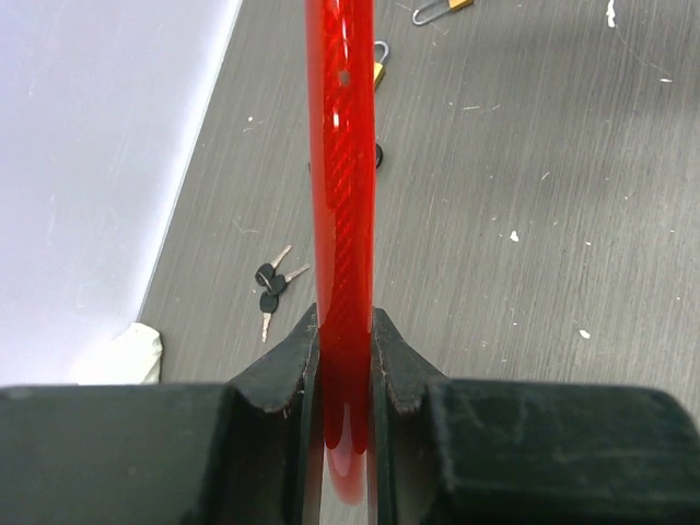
**Measure how far point 356,433 and point 66,405 are from each other. (Unit: cm)**
8.5

**From the viewpoint of this shot, is point 154,257 under 30 cm away? (yes/no)**
no

**How far does the camera sit from point 66,405? (Unit: cm)**
3.3

**Find the real distance, not the image one, between point 224,131 and point 128,67. (Unit: cm)**
15.4

**Out of point 248,120 and point 356,433, which one is the farther away?**
point 248,120

**What is the distance between the camera and point 224,131? (Unit: cm)**
65.4

**Is point 128,67 in excess of 130 cm from the lens? (yes/no)**
no

**Depth of point 111,20 from the viewer? (Unit: cm)**
57.4

